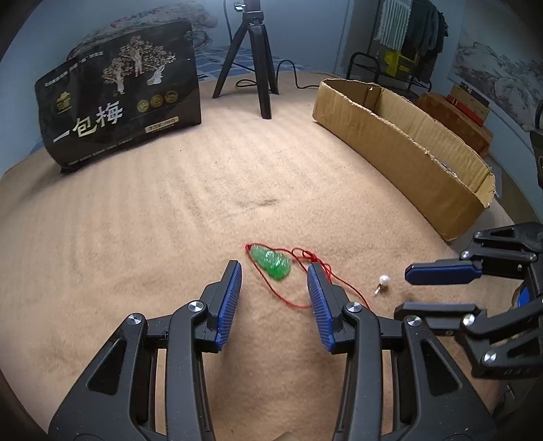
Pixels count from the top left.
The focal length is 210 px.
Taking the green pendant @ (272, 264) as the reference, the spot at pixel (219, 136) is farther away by 10.1 cm.
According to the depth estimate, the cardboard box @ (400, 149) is 17.5 cm from the camera.
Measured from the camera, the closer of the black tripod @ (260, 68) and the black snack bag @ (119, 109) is the black snack bag.
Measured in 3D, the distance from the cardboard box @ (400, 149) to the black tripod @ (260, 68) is 22.5 cm.
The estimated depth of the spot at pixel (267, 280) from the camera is 13.3 cm.
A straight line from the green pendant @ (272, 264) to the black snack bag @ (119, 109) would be 25.8 cm long.
